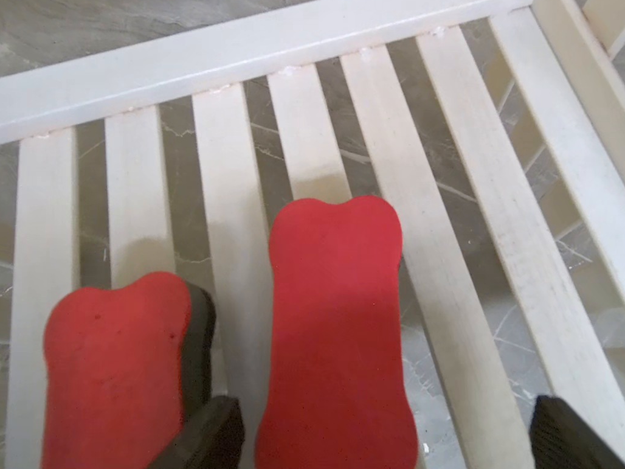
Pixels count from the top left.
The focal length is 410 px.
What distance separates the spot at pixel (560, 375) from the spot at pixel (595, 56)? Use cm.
10.3 centimetres
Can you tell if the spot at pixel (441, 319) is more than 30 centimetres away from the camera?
No
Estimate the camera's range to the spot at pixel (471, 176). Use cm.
13.8 centimetres
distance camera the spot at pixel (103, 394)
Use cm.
11.7 centimetres
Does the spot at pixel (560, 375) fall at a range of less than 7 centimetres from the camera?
No
